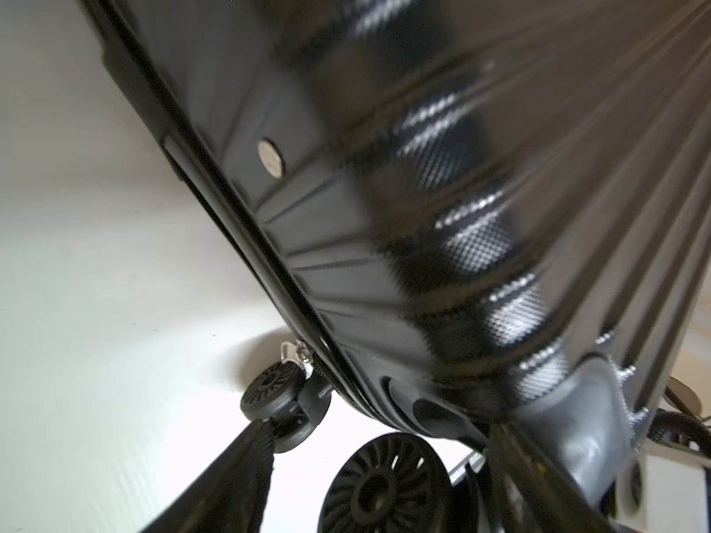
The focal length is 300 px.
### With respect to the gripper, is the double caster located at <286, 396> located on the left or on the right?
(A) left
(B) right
(A)

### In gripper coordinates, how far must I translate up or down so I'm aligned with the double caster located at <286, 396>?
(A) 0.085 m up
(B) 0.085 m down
(B)

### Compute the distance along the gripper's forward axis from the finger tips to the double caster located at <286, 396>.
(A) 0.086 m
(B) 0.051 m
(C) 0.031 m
(A)

